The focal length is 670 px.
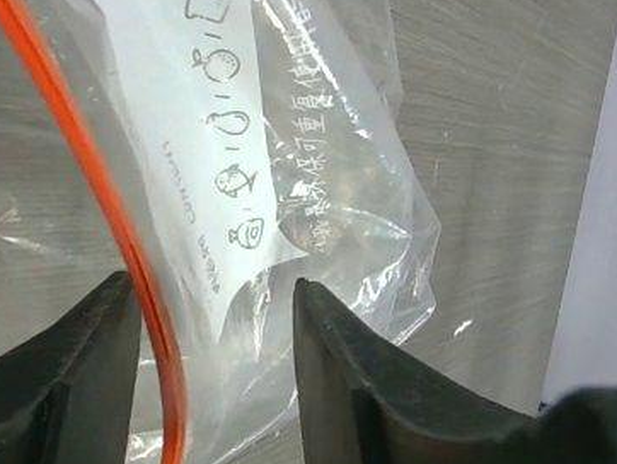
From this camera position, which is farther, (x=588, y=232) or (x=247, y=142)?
(x=588, y=232)

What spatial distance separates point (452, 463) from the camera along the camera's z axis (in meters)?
0.050

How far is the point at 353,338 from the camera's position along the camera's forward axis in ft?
0.352

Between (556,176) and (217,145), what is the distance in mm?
558

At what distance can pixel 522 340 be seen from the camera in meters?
0.664

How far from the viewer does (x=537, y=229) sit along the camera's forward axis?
0.632 metres

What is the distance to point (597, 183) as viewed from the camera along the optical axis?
0.792 meters

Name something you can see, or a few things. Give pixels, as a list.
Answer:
- zipper [28,57]

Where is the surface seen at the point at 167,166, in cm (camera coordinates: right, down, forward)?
(-3.0, -1.4, 13.8)

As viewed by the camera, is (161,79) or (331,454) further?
(161,79)

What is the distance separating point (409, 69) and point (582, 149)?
0.388m

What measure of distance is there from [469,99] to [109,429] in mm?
389

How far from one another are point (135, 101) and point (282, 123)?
49 millimetres

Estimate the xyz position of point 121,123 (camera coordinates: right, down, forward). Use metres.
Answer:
(-0.037, -0.022, 0.129)

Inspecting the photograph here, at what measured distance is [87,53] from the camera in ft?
0.401

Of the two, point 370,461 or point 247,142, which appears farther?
point 247,142

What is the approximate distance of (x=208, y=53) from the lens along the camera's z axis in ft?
0.465

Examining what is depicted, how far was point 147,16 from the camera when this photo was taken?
129 mm
